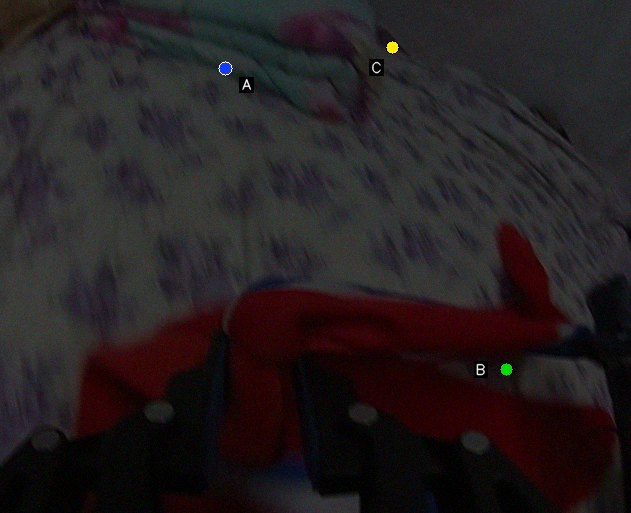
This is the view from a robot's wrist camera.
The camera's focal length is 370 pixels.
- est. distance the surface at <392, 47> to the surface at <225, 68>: 51.3 cm
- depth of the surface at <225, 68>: 41.7 cm
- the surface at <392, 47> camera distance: 75.5 cm
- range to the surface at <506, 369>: 33.8 cm
